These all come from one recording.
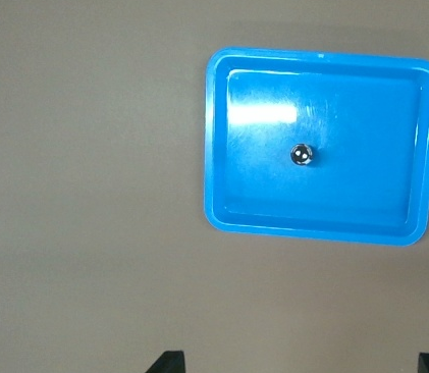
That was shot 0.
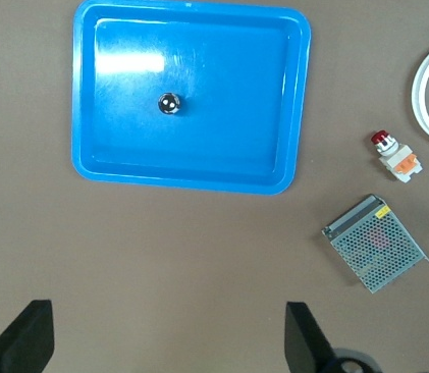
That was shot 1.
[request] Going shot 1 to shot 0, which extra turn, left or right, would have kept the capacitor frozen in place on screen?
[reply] right
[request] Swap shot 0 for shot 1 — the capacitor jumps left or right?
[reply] left
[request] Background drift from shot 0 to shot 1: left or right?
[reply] left
